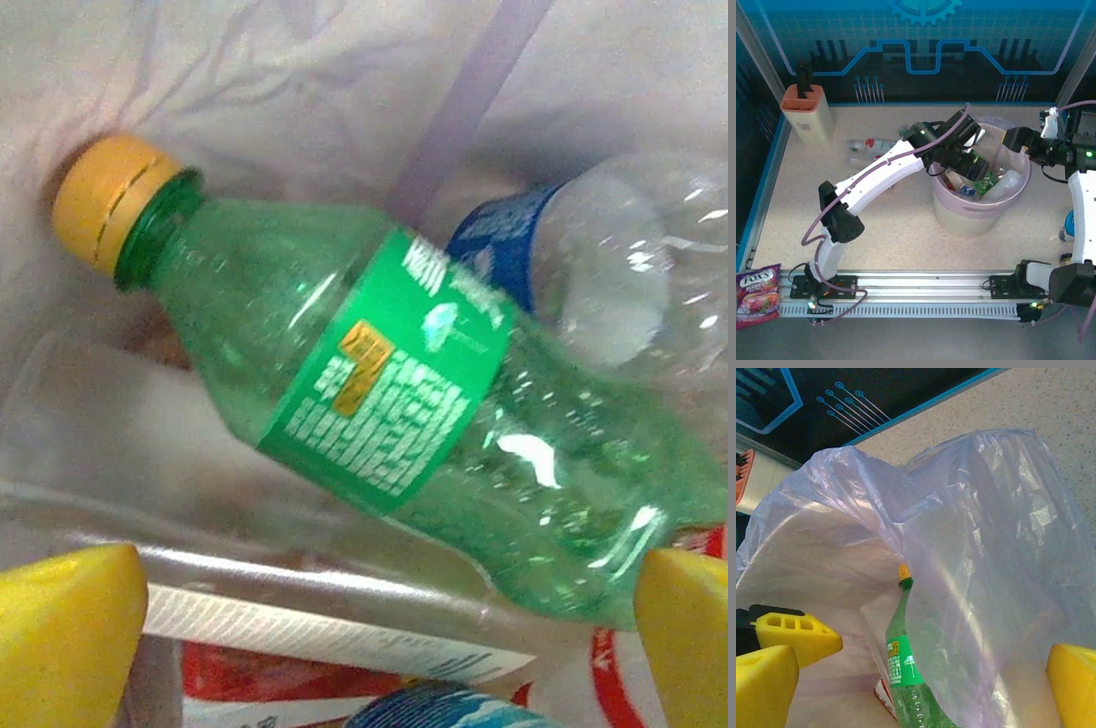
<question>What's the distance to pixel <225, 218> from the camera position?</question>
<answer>approximately 12.3 cm</answer>
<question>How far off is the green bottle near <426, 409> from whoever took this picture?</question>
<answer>approximately 11.1 cm</answer>
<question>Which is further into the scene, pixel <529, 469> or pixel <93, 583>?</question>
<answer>pixel <529, 469></answer>
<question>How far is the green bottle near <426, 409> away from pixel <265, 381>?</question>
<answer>approximately 3.1 cm</answer>
